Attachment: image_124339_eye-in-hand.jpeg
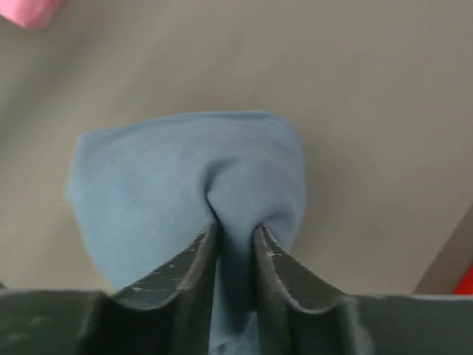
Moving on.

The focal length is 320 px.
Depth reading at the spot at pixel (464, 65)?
Close to 16.2 inches.
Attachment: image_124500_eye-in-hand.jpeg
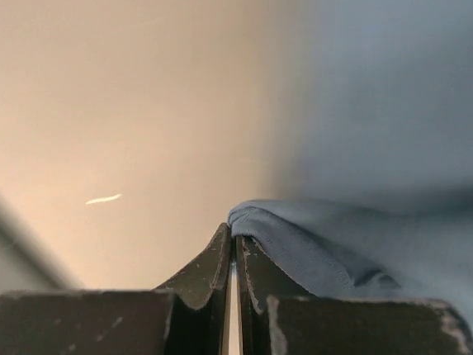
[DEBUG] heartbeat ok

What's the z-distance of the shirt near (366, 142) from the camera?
5.6 inches.
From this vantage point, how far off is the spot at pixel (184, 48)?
It's 5.7 inches away.
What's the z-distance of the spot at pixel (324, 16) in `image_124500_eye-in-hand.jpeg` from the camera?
Approximately 4.7 inches.
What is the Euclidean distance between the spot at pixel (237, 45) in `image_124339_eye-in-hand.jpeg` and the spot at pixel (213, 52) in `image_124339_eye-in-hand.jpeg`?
About 1.5 inches.
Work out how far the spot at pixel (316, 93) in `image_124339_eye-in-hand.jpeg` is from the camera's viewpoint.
It's about 17.4 inches away.
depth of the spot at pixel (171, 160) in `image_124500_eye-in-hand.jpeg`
It's about 7.2 inches away.
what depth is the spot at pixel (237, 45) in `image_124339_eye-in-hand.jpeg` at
About 18.9 inches.
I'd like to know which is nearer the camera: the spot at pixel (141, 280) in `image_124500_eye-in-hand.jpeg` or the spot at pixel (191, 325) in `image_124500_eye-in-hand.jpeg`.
The spot at pixel (191, 325) in `image_124500_eye-in-hand.jpeg` is the nearer one.
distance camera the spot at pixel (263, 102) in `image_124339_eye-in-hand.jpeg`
17.9 inches, roughly.
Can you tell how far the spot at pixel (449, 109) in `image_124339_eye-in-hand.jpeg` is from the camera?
Close to 16.0 inches.
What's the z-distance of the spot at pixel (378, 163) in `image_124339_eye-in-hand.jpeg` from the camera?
16.1 inches, roughly.
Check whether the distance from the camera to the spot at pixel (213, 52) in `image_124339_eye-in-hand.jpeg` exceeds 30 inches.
no
